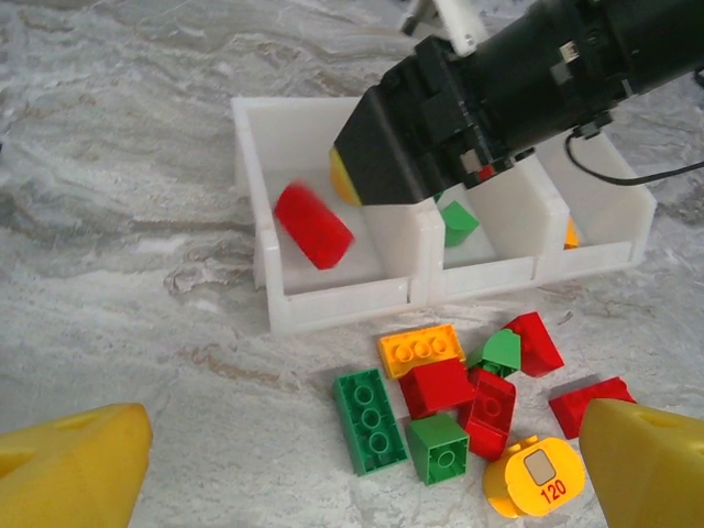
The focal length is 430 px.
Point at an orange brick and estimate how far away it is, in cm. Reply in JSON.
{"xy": [418, 348], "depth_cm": 33.7}
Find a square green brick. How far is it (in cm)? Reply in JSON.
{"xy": [439, 447], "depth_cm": 28.8}
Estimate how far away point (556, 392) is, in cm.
35.5
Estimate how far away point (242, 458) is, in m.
0.275
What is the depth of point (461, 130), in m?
0.189
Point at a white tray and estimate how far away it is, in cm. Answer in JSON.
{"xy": [331, 303], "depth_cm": 30.2}
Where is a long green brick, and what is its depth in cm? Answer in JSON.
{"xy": [371, 420], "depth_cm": 29.4}
